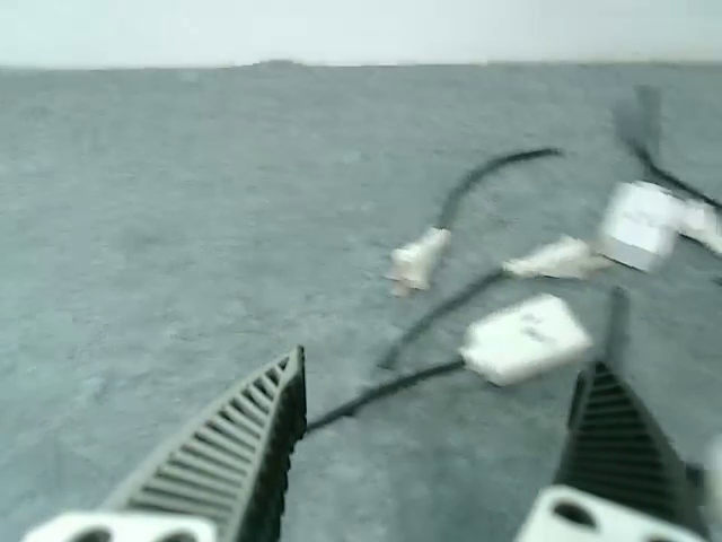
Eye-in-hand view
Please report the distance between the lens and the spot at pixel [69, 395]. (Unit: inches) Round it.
About 10 in.

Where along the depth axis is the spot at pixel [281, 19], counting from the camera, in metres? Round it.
About 0.40 m.

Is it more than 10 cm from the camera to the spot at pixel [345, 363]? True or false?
True.

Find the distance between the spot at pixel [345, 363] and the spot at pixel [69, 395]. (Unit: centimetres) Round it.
About 14 cm.

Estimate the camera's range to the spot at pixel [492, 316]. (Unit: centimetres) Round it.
About 26 cm.

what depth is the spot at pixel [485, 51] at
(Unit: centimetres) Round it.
About 42 cm.

